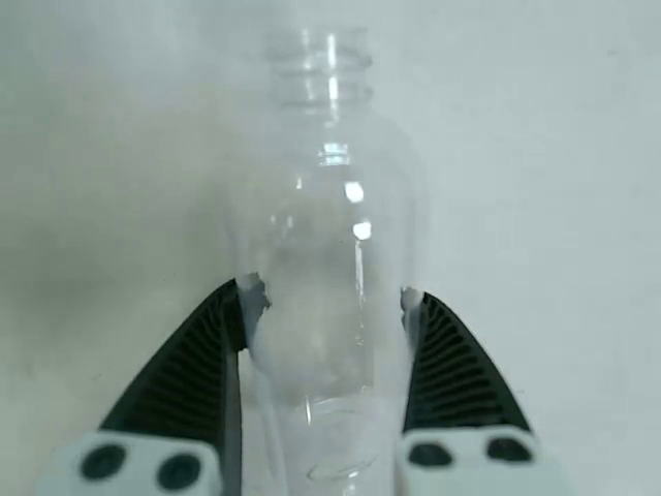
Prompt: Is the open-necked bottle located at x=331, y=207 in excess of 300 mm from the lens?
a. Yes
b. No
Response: b

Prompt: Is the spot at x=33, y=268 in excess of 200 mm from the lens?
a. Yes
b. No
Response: b

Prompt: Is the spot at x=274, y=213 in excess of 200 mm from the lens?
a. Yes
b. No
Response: b

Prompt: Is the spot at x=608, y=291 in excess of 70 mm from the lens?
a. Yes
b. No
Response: a

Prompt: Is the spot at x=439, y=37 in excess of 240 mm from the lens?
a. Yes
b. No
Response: b

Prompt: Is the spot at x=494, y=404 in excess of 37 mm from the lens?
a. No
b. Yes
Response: b

